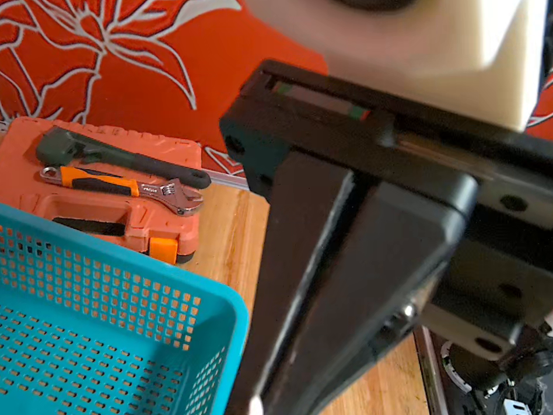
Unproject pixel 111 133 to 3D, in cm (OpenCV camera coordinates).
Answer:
(-24.2, -10.0, 55.6)

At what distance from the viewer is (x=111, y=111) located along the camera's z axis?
0.64 metres

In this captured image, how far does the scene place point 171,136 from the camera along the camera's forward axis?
0.68 m

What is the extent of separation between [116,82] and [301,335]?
61.9 cm

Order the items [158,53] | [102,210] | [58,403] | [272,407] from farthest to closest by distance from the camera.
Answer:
[158,53] > [102,210] > [58,403] > [272,407]

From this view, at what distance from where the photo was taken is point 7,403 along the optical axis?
0.35m

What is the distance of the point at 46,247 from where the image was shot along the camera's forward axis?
380 mm

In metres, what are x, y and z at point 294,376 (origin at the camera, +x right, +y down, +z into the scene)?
(0.004, 0.036, 0.089)

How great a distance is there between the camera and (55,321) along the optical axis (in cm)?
41.3

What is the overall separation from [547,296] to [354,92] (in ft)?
0.24

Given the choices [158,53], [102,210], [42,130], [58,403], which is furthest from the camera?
[158,53]

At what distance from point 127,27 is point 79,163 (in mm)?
203

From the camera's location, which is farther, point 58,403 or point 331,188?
point 58,403

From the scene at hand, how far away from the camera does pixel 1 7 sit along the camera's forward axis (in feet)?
1.77

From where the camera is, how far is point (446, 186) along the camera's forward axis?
0.320 ft

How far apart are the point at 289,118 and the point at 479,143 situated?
49mm

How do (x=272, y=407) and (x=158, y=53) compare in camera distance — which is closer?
(x=272, y=407)

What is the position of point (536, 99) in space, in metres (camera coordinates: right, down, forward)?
(0.064, -0.025, 0.104)

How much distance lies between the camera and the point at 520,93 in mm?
92

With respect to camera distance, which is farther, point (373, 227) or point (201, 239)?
point (201, 239)

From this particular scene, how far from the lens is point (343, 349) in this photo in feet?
0.29

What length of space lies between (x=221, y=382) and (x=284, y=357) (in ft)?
0.84

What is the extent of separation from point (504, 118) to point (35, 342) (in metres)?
0.46
